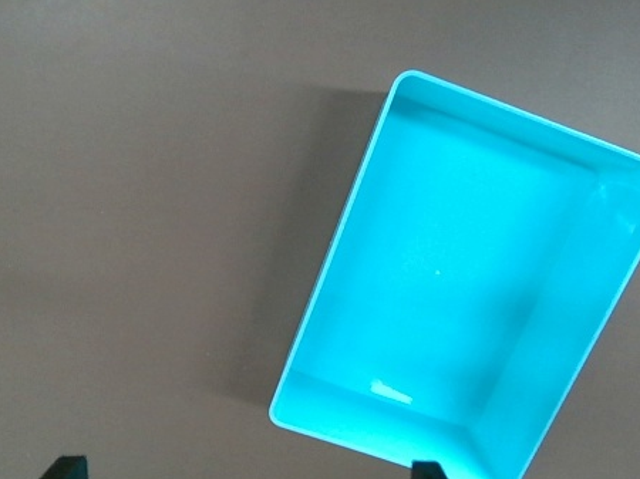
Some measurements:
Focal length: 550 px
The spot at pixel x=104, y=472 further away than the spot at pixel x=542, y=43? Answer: Yes
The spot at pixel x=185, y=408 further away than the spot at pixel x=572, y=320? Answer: Yes
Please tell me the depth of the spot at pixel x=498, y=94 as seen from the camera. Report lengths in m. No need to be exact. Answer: 0.53 m, roughly.
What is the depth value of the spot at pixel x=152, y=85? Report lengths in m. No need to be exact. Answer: Maybe 0.52 m.
